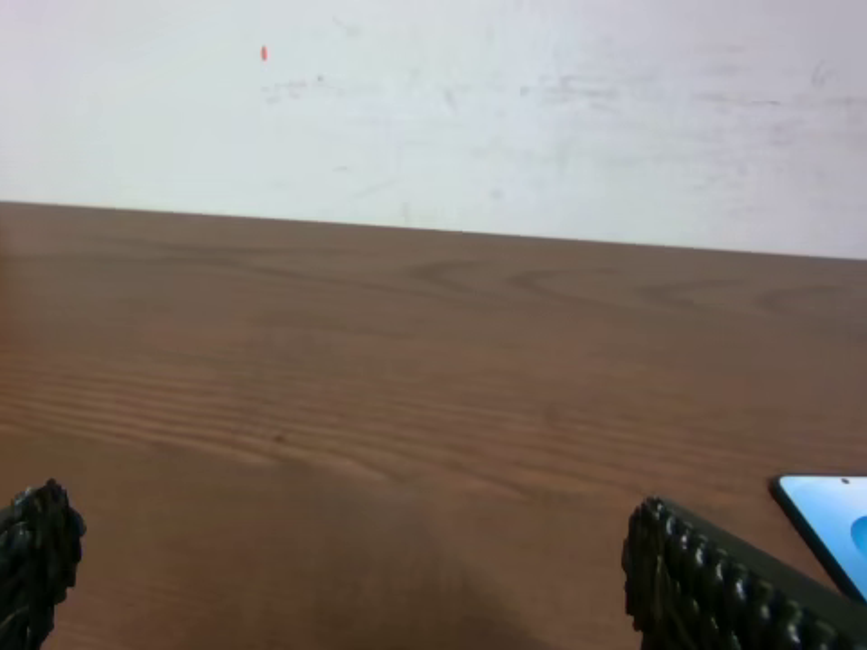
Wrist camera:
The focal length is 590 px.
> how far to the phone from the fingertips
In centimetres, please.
Something like 32.9 cm.
